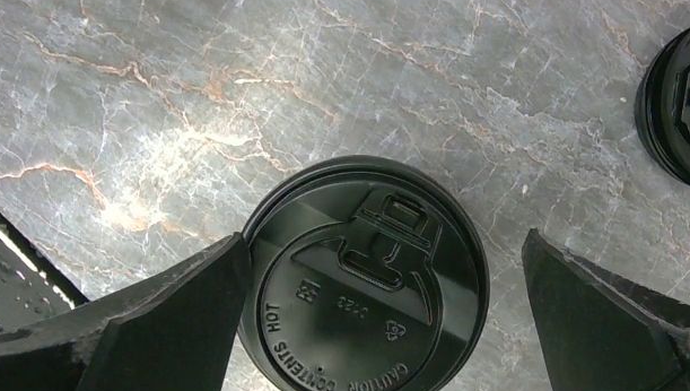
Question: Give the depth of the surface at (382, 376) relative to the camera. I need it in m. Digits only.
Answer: 0.156

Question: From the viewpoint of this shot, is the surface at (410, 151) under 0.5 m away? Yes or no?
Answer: yes

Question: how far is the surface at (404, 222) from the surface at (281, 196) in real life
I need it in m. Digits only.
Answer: 0.041

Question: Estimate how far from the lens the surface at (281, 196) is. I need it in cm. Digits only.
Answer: 16.1

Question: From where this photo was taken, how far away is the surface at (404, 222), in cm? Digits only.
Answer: 15.3

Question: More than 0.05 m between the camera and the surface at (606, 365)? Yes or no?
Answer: yes

